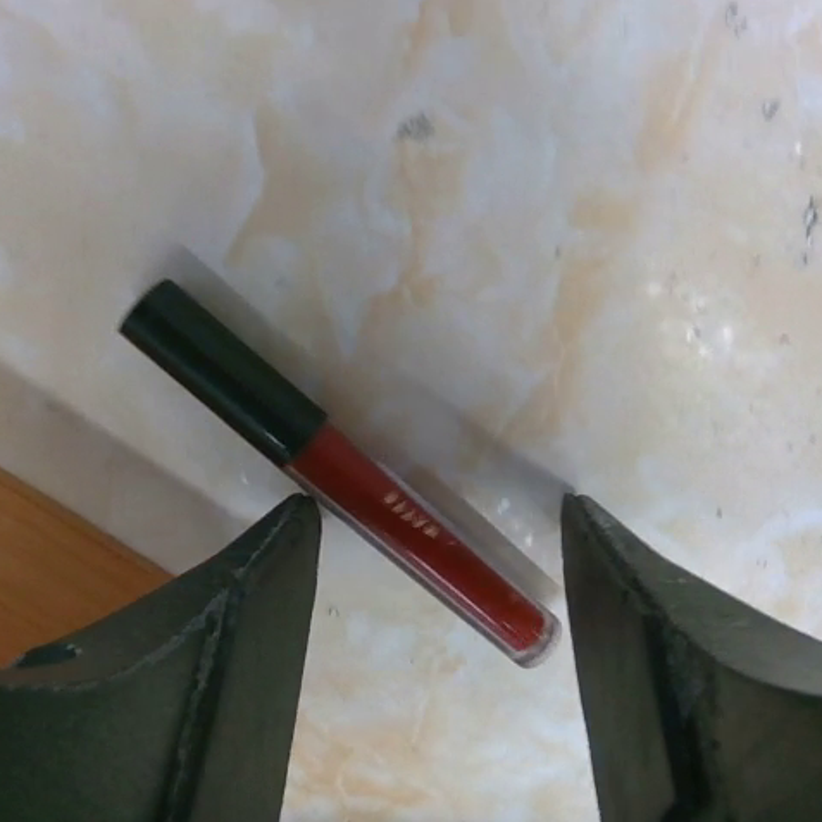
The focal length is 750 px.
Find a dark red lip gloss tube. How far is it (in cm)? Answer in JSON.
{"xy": [180, 335], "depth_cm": 13.2}
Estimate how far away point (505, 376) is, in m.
0.14
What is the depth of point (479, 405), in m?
0.14
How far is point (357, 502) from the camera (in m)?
0.14
